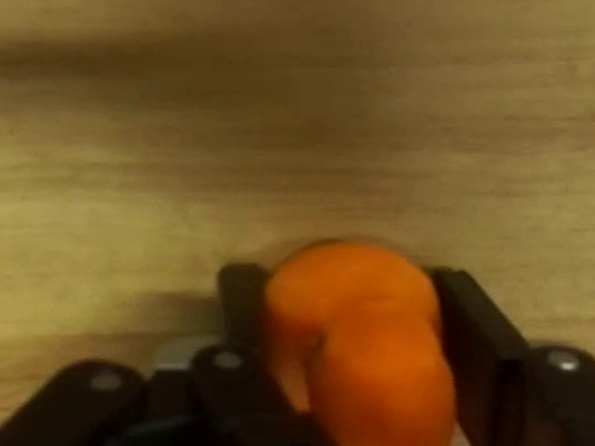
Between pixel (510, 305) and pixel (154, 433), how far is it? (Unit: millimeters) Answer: 91 millimeters.
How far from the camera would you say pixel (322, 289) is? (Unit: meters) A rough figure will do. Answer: 0.15 meters.
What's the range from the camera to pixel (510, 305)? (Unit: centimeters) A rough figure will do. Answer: 18 centimeters.
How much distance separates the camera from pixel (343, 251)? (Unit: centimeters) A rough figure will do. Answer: 16 centimeters.
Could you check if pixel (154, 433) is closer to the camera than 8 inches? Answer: Yes.
